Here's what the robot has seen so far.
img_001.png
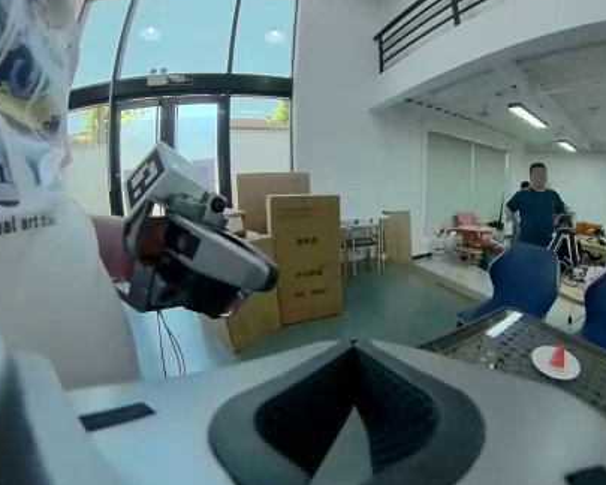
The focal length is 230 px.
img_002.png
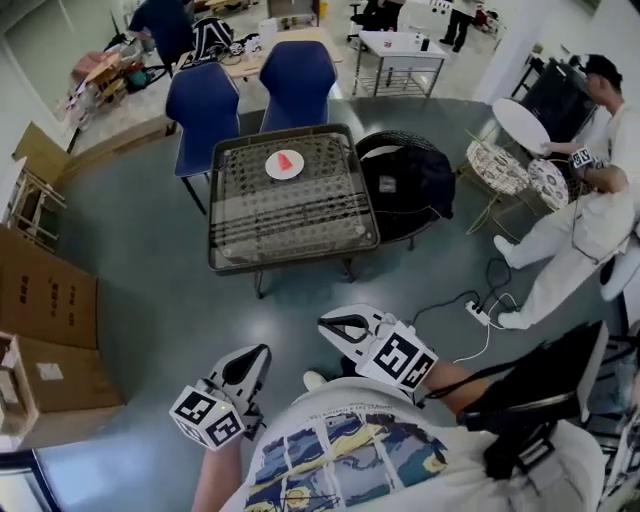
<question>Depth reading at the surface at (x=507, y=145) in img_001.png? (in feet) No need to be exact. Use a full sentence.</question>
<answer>The distance between the lens and the surface at (x=507, y=145) in img_001.png is 13 feet.</answer>
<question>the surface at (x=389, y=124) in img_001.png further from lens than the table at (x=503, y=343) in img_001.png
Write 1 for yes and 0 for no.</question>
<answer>1</answer>
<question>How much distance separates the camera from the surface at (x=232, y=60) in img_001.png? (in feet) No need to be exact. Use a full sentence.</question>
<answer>Seen from the camera, the surface at (x=232, y=60) in img_001.png lies at a depth of 9 feet.</answer>
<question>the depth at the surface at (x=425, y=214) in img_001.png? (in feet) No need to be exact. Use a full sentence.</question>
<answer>The range from the camera to the surface at (x=425, y=214) in img_001.png is 13 feet.</answer>
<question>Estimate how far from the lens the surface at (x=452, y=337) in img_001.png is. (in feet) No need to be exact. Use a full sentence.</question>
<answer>The camera's distance to the surface at (x=452, y=337) in img_001.png comes out to 2 feet.</answer>
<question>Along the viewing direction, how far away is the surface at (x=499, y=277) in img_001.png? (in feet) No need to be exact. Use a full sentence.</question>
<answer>From where the picture was taken, the surface at (x=499, y=277) in img_001.png is about 3 feet away.</answer>
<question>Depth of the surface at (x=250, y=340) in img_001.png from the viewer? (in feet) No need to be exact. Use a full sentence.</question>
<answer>The camera's distance to the surface at (x=250, y=340) in img_001.png comes out to 6 feet.</answer>
